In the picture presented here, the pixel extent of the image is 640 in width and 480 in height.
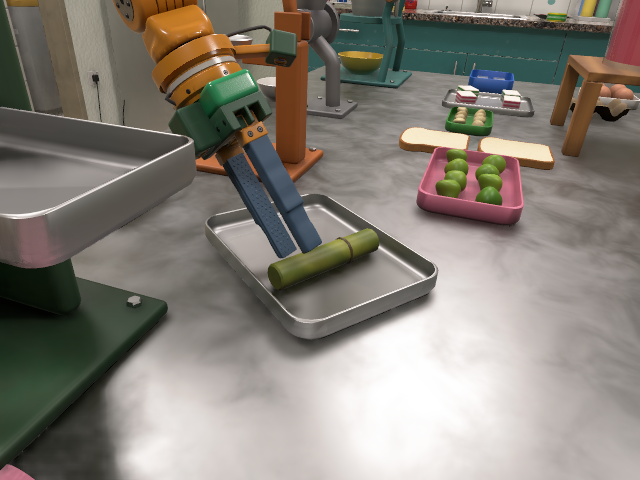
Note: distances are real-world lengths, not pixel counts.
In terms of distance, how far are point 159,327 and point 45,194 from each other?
0.181 m

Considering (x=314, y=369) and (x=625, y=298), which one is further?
(x=625, y=298)

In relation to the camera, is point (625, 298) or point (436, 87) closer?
point (625, 298)

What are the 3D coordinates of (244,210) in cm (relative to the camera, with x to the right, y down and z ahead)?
(-8.1, -3.2, 48.7)

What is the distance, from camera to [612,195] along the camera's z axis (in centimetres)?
61.9

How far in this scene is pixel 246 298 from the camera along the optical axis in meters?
0.381

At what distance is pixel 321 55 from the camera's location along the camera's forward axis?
2.982 ft

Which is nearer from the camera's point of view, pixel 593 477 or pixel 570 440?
pixel 593 477

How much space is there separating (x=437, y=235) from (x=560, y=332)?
168mm

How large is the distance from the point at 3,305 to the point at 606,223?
0.615 metres

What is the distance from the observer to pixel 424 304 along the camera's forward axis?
38.5 cm

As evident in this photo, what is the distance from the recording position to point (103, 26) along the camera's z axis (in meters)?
2.823

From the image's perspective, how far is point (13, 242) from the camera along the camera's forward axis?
5.24 inches

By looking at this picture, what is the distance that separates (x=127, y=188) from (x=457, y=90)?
44.03 inches

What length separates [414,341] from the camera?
0.343 meters

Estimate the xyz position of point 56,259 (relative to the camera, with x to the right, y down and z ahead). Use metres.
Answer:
(-0.081, 0.006, 0.140)

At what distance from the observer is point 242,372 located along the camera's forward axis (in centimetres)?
30.8

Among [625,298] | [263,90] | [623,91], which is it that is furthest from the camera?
[623,91]

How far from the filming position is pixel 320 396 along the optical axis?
0.962 feet

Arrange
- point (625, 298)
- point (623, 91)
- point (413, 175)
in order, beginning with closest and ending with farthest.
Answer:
1. point (625, 298)
2. point (413, 175)
3. point (623, 91)

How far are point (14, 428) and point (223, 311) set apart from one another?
153 mm

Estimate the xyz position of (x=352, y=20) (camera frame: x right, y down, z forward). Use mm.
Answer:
(86, -584, 1210)

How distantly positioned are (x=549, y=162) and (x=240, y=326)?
565mm
